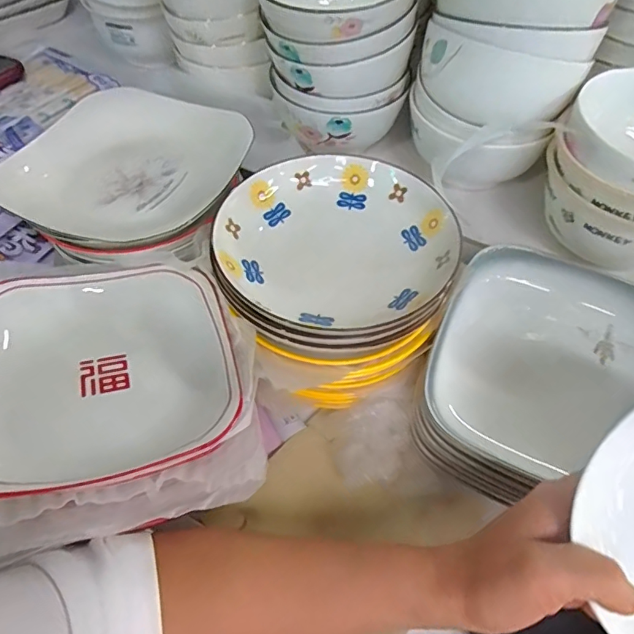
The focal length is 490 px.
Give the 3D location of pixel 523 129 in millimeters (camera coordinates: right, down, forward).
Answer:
(162, -147, 384)

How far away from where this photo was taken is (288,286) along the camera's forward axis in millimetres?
383

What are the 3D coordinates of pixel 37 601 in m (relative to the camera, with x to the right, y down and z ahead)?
(-0.142, 0.145, 0.250)

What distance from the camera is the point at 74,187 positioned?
0.432 m

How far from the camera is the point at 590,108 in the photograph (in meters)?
0.375

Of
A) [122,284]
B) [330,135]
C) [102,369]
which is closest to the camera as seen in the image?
[102,369]

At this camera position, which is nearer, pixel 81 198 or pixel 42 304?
pixel 42 304

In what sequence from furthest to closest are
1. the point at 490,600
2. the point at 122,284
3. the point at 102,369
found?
the point at 122,284, the point at 102,369, the point at 490,600

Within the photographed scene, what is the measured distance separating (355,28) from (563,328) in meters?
0.281

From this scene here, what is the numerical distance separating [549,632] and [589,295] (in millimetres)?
241

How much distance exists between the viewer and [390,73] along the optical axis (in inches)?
16.33

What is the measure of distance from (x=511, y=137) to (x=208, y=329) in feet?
0.927

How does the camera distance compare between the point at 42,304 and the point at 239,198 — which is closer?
the point at 42,304

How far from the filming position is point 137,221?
41.4 centimetres

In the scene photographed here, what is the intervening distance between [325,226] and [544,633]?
32.8 cm

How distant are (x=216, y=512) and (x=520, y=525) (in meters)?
0.228

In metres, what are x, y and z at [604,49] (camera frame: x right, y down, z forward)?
(0.237, -0.221, 0.404)

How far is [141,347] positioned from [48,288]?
0.084 meters

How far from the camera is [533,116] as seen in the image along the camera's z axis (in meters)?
0.376

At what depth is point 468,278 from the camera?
39.0 centimetres

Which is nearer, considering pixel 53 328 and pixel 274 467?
pixel 53 328

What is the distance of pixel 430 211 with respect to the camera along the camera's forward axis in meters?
0.405

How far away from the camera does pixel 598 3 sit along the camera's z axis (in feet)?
1.101
